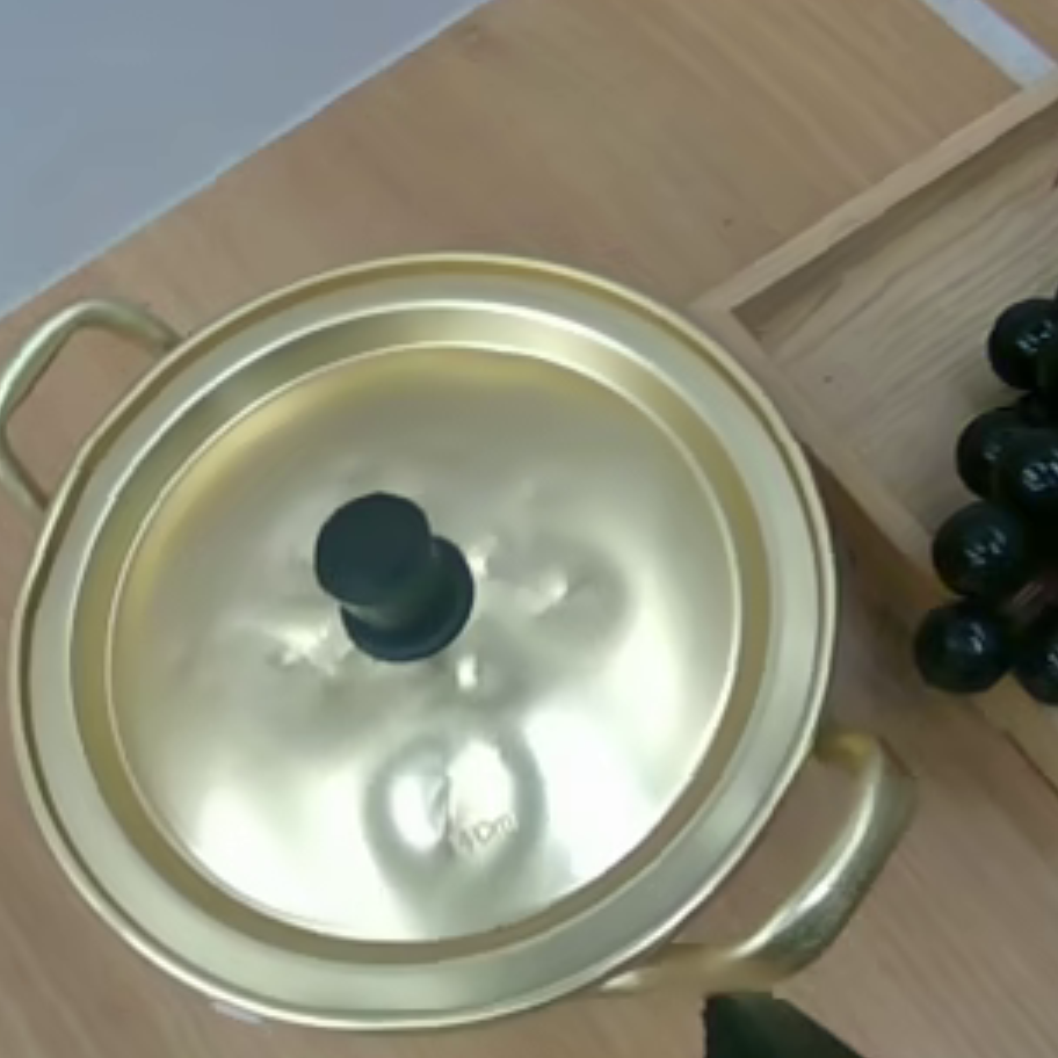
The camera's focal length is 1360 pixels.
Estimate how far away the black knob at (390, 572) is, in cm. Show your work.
True size ≈ 3.3 cm
Opposite edges: (347, 507), (440, 646)
Apparent size = sqrt((440 - 347)^2 + (646 - 507)^2) = 167 px
Distance = focal length * true size / apparent size = 1360 * 3.3 / 167 = 26.9 cm
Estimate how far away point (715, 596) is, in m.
0.267
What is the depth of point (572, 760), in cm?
26.1
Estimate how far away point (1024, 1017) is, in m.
0.296
